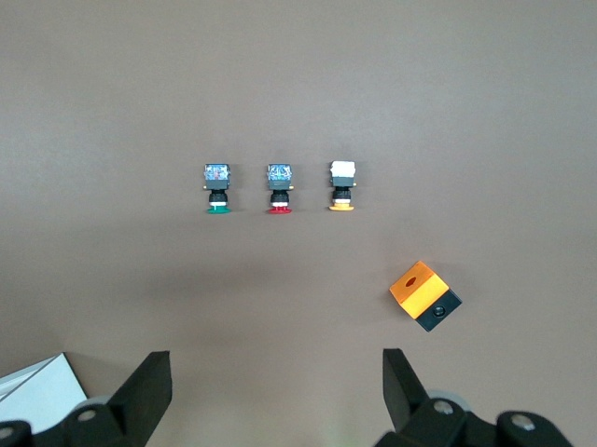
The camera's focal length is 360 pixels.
Depth estimate for the surface at 230,198, please.
A) 1178 mm
B) 592 mm
B)
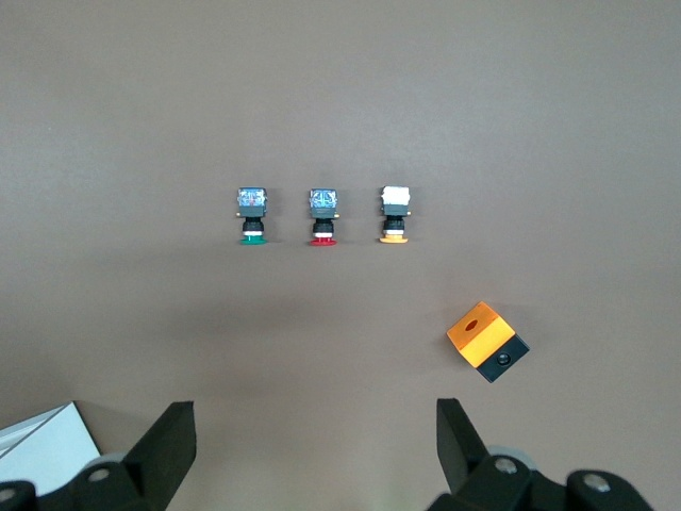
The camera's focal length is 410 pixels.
Depth estimate for the surface at 147,154, please.
A) 575 mm
B) 1140 mm
C) 2258 mm
A)
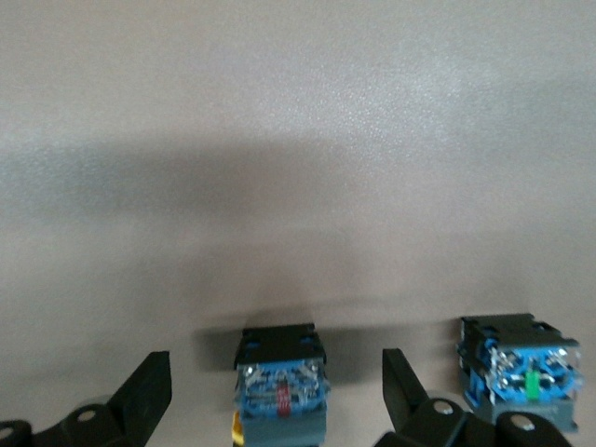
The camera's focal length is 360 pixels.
Depth estimate for the surface at 494,124, please.
A) 40 mm
B) 21 mm
C) 75 mm
D) 141 mm
D)
